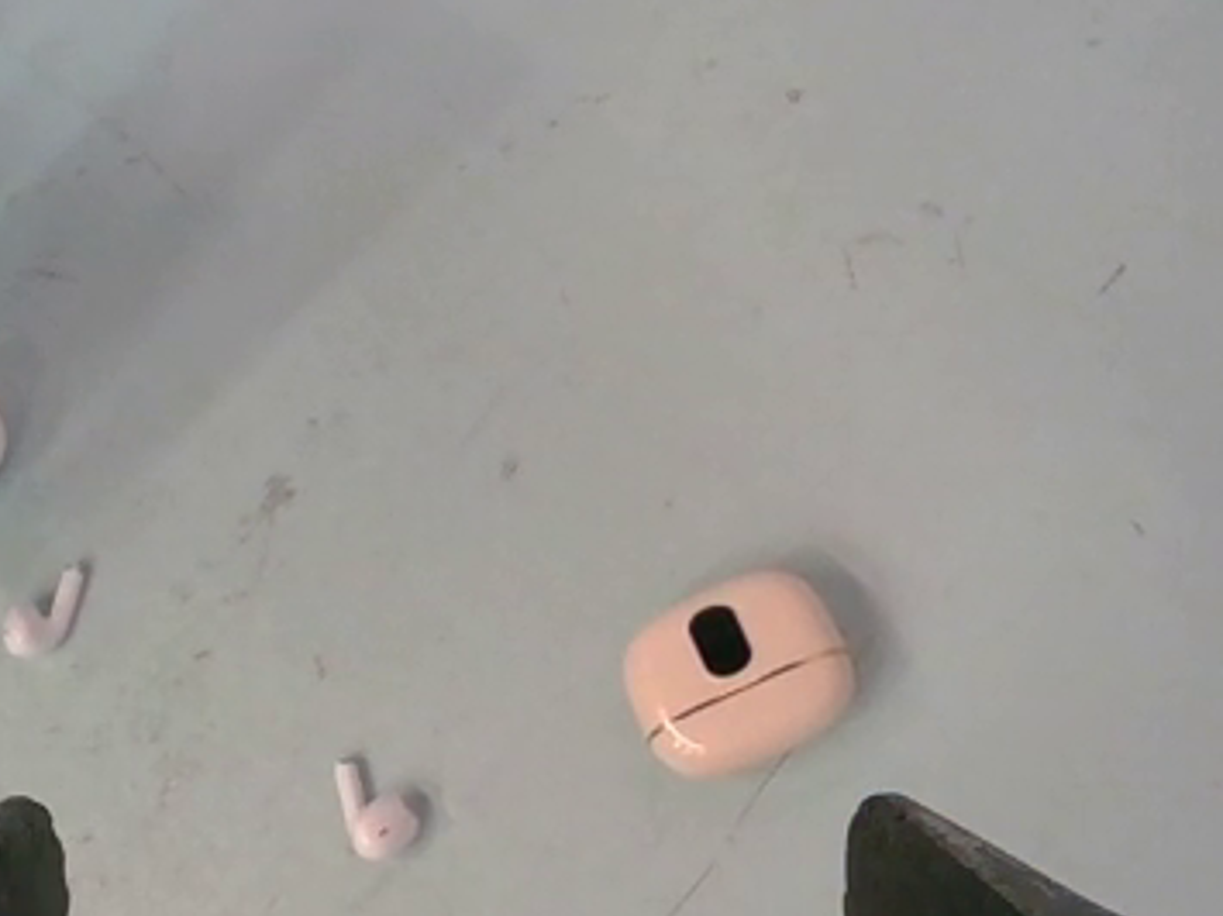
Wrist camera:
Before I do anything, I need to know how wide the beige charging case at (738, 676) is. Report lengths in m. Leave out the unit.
0.052
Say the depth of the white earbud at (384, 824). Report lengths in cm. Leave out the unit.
39.2
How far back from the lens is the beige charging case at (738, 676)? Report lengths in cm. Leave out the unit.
36.0
